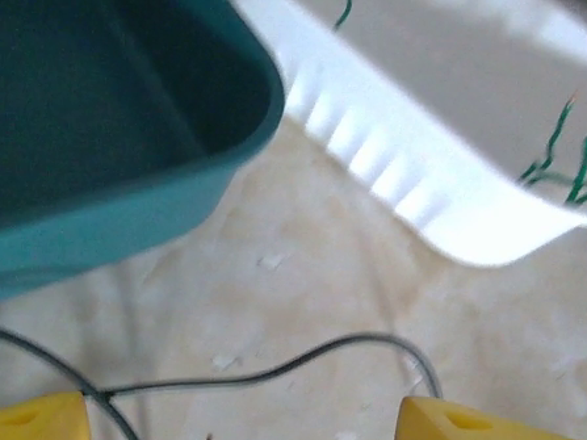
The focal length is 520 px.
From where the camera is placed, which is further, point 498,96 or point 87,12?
point 498,96

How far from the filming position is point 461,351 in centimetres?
23.6

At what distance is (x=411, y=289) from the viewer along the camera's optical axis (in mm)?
245

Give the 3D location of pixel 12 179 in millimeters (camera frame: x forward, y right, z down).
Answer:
(202, -116, -17)

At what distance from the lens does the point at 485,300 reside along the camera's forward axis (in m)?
0.257

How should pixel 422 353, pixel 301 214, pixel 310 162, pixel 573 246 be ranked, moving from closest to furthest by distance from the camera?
pixel 422 353 → pixel 301 214 → pixel 310 162 → pixel 573 246

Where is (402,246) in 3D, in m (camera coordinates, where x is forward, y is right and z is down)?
(0.259, 0.052, 0.013)

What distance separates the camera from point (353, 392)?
206mm

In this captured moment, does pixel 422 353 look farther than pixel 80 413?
Yes

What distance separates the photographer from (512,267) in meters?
0.276

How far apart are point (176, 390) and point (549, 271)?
20.6 cm

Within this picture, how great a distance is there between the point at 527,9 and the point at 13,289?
31.3cm

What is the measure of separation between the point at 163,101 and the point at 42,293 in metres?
0.114

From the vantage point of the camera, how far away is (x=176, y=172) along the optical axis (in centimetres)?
15.3

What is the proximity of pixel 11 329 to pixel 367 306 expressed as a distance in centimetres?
14.5

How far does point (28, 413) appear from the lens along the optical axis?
0.077 metres

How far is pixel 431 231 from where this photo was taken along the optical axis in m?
0.250

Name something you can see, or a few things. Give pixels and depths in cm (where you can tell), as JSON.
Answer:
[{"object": "dark cable", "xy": [261, 377]}, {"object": "teal bin", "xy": [91, 216], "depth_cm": 14.2}]
